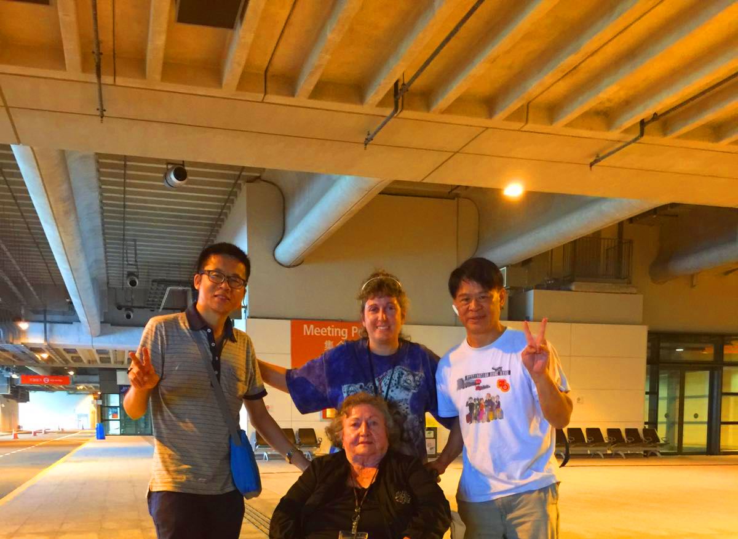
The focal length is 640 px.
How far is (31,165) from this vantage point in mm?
6812

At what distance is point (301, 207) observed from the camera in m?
10.4

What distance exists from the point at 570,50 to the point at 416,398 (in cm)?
306

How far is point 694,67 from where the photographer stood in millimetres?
4703

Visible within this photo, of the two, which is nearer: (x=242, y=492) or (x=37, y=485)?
(x=242, y=492)

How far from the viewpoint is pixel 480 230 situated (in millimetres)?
13500

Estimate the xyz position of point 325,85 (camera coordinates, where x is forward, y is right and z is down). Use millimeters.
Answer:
(5055, -344, -1461)

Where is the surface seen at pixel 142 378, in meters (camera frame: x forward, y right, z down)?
(1.91, -0.68, 0.33)

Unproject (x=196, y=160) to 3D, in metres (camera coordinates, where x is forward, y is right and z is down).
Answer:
(5.83, -1.58, -1.00)

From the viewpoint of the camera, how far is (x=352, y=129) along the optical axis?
5.40m

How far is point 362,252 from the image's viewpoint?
42.2 feet

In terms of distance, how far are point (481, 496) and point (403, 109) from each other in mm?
3659

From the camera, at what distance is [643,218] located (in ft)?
47.2

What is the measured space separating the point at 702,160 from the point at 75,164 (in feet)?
25.3

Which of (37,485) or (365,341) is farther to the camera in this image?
(37,485)

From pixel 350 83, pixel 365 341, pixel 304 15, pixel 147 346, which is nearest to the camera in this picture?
pixel 147 346

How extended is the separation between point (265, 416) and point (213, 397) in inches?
16.5

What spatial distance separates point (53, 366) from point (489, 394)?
3799 centimetres

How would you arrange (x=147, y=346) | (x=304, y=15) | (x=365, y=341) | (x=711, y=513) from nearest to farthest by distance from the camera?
(x=147, y=346) < (x=365, y=341) < (x=304, y=15) < (x=711, y=513)

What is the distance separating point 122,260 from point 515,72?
44.5 feet

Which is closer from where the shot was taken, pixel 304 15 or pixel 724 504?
pixel 304 15

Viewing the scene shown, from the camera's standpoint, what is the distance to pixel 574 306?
1377cm

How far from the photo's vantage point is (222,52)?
460cm
